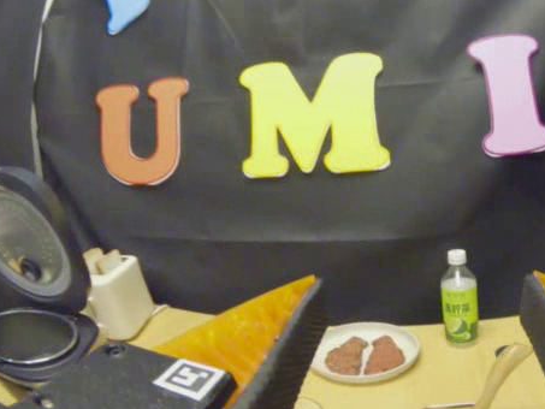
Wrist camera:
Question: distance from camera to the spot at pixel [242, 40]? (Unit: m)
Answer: 0.870 m

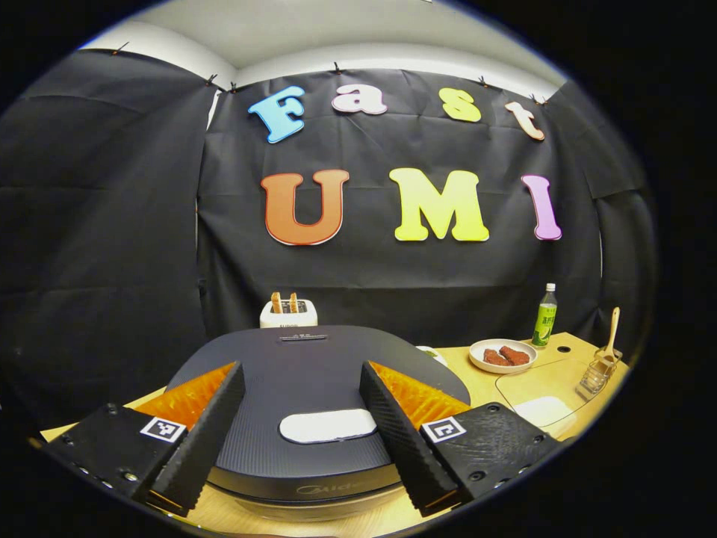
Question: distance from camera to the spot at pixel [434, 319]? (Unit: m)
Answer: 0.762 m

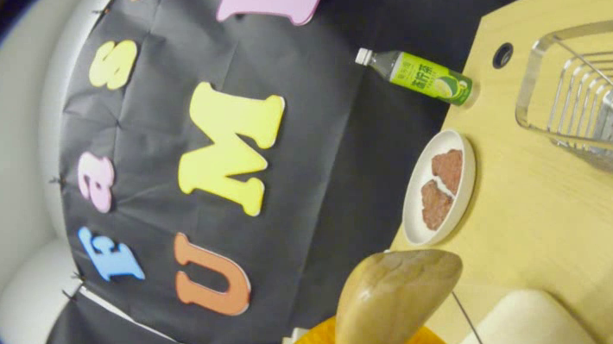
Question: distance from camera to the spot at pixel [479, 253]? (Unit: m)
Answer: 0.285 m

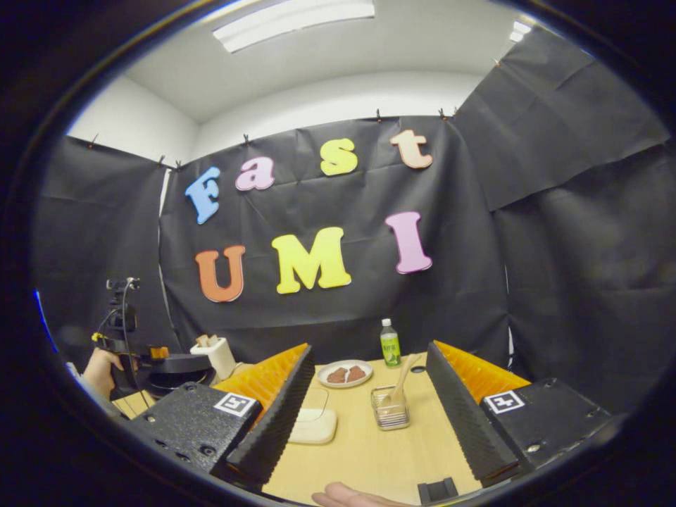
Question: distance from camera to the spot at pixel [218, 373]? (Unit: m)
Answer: 0.658 m

